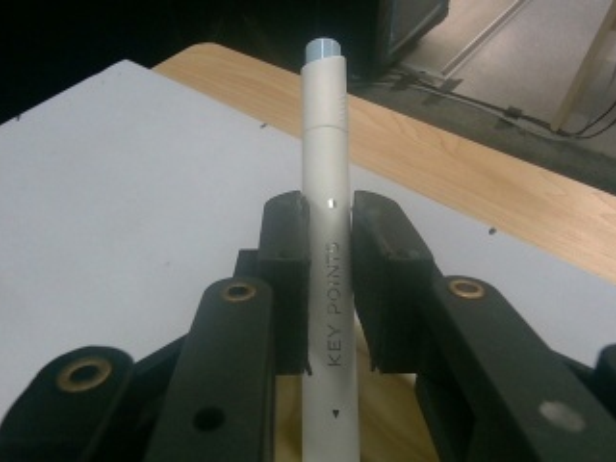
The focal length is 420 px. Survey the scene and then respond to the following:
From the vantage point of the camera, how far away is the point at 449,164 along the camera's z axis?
35.0cm

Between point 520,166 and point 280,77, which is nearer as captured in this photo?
point 520,166

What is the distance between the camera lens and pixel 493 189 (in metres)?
0.330

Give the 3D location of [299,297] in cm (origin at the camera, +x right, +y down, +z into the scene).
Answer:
(-0.2, 1.3, 7.9)

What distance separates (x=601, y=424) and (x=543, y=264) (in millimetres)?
238

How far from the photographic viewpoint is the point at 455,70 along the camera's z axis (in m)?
1.668

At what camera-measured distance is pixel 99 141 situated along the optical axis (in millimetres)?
349

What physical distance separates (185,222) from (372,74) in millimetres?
1355

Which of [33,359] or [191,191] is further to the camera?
[191,191]

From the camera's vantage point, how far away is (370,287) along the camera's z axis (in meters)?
0.086

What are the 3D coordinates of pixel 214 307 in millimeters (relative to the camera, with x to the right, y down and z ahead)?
(-16, 13, 70)

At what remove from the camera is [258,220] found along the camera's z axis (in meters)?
0.287

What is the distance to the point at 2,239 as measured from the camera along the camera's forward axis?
0.282 meters

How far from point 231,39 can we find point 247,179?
48.12 inches

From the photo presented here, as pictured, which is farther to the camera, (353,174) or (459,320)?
(353,174)

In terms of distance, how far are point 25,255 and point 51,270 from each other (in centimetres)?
2.6

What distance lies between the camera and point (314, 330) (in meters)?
0.093
